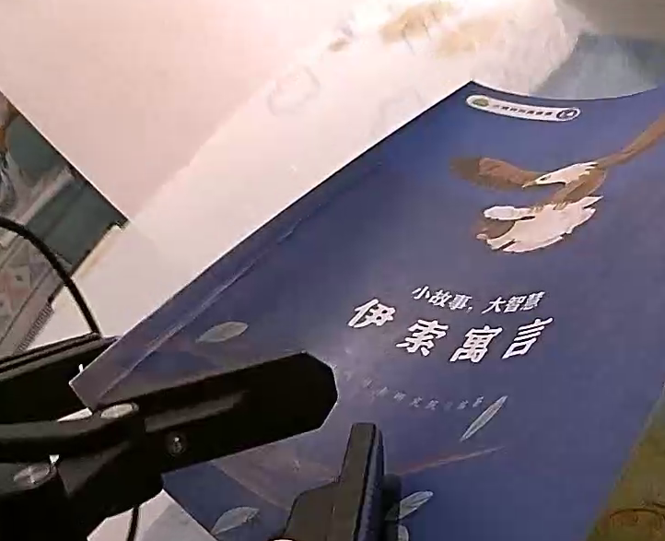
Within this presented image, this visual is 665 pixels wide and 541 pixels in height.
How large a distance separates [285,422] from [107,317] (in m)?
0.47

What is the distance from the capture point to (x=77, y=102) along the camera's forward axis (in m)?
1.24

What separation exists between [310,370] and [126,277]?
489 millimetres

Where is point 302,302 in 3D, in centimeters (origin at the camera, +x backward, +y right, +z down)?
(-17.4, -0.9, 1.0)

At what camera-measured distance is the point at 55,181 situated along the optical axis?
1.43m

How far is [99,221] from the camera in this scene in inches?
58.23

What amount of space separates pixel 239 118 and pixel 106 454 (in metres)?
0.61

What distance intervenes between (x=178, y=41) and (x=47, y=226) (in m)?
0.60

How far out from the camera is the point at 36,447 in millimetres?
92

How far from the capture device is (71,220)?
143.8 cm

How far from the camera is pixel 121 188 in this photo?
1.36 meters

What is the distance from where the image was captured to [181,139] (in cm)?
137.9

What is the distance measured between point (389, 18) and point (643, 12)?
1.050 ft

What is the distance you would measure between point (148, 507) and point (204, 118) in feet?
3.94

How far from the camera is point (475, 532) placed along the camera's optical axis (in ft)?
0.28

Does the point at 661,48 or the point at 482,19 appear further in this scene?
the point at 482,19

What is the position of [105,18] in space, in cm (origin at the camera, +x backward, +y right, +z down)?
(-118.9, -56.6, -60.2)

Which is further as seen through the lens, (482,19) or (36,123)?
(36,123)

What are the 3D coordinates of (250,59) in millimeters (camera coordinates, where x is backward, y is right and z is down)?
(-1390, -225, -547)

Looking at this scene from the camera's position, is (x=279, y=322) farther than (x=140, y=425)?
Yes

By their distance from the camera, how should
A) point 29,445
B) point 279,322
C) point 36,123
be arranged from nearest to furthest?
point 29,445 < point 279,322 < point 36,123

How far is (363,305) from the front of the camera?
6.53 inches

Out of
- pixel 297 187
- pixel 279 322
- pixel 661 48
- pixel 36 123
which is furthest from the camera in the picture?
pixel 36 123
